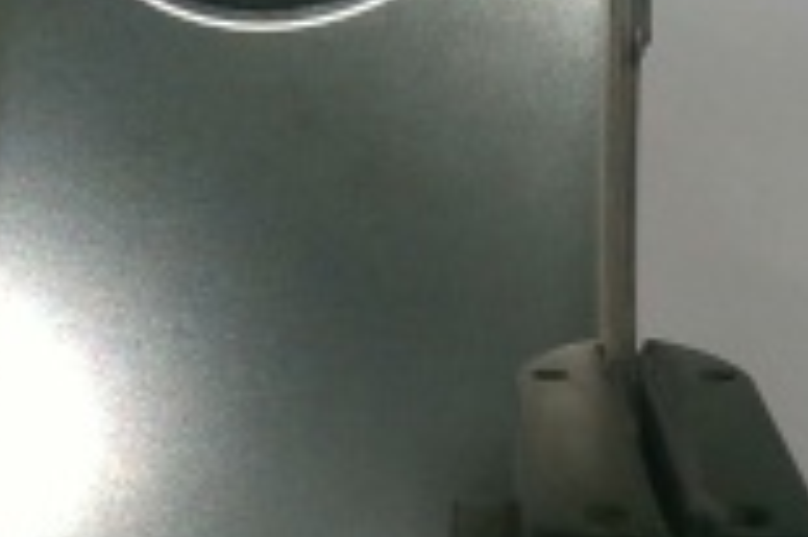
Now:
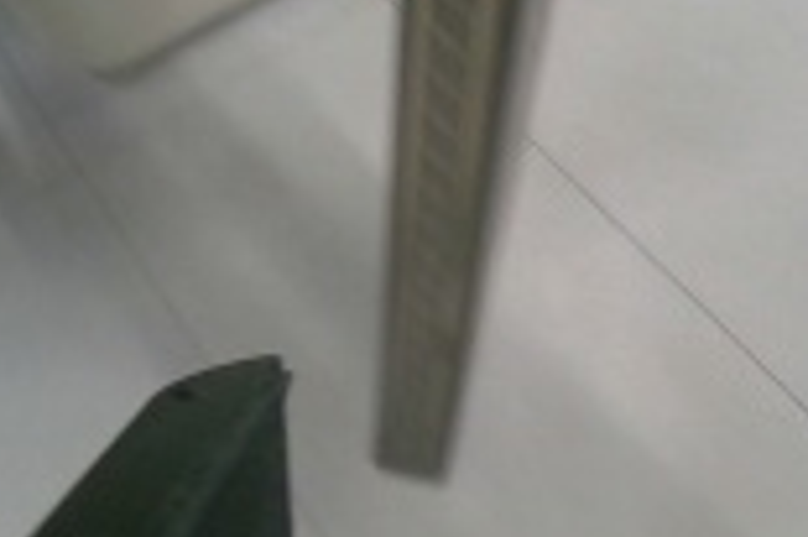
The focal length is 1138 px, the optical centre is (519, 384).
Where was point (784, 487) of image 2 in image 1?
hidden
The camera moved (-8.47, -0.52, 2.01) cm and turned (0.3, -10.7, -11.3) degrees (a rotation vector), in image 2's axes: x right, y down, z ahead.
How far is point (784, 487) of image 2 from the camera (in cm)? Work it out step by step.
Same point in image 1: hidden, so can't triangulate
Depth by eye ≈ 21.9 cm
